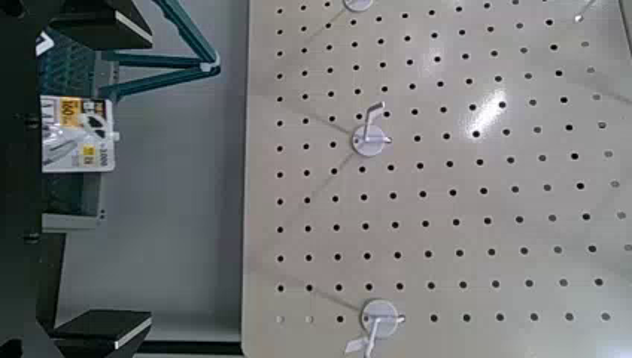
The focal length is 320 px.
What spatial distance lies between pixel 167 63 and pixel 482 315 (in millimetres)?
373

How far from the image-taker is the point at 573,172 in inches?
11.91

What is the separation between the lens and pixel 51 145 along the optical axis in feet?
0.893

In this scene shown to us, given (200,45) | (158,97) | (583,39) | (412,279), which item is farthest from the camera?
(158,97)

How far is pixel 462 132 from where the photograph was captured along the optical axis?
0.324 m

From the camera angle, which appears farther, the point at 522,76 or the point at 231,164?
the point at 231,164

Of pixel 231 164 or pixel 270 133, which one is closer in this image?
pixel 270 133

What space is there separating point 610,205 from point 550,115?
0.097 meters

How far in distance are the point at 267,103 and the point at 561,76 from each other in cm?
30.4

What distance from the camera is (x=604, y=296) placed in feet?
0.919

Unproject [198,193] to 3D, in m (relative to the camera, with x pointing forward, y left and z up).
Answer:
(0.393, 0.144, -0.015)

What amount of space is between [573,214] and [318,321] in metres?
0.258

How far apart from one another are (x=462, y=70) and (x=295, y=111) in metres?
0.181

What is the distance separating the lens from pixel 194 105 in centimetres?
41.7

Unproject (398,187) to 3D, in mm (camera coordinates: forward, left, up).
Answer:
(323, -81, -6)

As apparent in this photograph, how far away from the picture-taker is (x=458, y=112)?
1.078ft

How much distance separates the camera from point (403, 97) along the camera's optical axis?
0.340 m

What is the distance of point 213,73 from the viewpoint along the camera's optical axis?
0.300 m

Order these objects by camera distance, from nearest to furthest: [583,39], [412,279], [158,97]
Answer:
[412,279], [583,39], [158,97]

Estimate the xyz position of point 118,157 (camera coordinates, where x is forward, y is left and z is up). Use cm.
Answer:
(41.8, 25.9, 3.1)

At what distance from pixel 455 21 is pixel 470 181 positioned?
0.177 metres

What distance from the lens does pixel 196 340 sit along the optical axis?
332 millimetres
